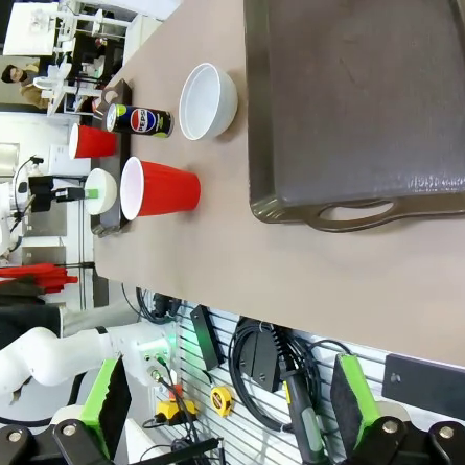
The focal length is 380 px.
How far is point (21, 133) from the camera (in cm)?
337.4
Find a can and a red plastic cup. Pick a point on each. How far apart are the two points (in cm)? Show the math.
Can: pixel (125, 119), depth ≈ 62.5 cm
Red plastic cup: pixel (153, 188), depth ≈ 54.4 cm
Offset in the image plane ≈ 15.8 cm
Depth offset = 62.5 - 54.4 = 8.1 cm
Distance = √(offset in the image plane² + depth offset²) = √(15.8² + 8.1²) = 17.8 cm
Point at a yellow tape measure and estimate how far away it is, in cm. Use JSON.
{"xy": [221, 396], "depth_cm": 80.7}
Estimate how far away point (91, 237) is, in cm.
406.1
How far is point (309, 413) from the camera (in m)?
0.56
